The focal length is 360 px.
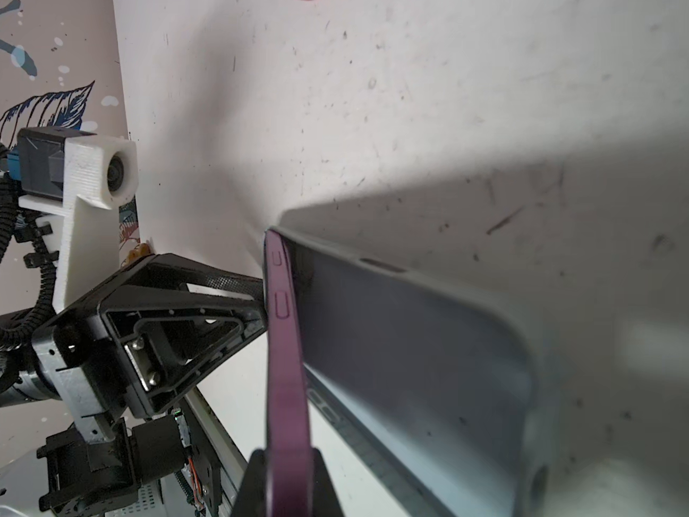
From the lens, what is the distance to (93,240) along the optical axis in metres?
0.173

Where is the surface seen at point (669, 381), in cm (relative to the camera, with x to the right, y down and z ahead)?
(6.5, 2.4, 8.5)

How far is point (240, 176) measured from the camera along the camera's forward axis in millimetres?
224

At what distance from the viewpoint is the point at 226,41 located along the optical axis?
0.216m

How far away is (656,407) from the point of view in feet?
0.287

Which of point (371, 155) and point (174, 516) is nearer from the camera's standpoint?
point (371, 155)

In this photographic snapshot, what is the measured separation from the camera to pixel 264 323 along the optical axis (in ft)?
0.589

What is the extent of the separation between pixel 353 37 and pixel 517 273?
9.5 cm

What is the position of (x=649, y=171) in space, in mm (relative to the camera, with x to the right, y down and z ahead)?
(59, -16, 81)

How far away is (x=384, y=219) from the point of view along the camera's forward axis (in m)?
0.134

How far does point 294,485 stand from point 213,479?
35.2 cm

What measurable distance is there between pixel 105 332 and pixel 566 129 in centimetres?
19.0

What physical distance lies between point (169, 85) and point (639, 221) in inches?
14.61

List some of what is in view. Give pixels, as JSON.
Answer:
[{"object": "grey phone case", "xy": [414, 389]}]

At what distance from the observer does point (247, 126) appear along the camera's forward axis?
0.209m

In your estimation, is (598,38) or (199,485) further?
(199,485)

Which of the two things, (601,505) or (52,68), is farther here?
(52,68)

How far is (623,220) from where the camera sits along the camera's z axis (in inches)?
3.35
